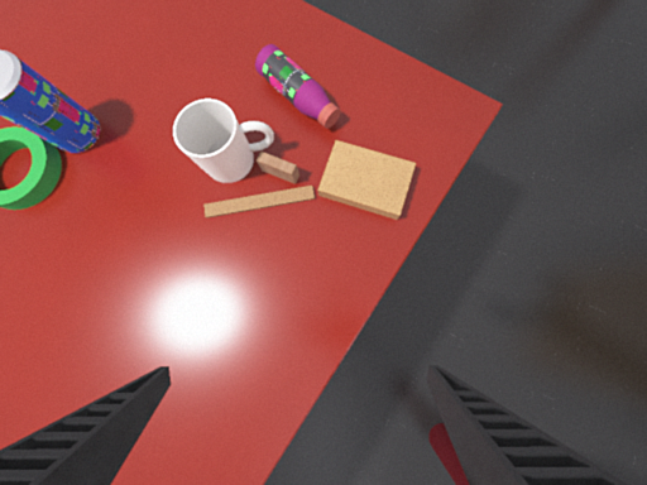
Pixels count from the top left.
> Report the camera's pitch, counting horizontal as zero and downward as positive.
About 79°
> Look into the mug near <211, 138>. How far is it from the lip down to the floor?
About 78 millimetres
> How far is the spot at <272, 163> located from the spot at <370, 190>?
About 130 millimetres
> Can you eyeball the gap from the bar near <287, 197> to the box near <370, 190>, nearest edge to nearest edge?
About 7 millimetres
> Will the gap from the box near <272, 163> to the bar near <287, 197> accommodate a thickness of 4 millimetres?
Yes
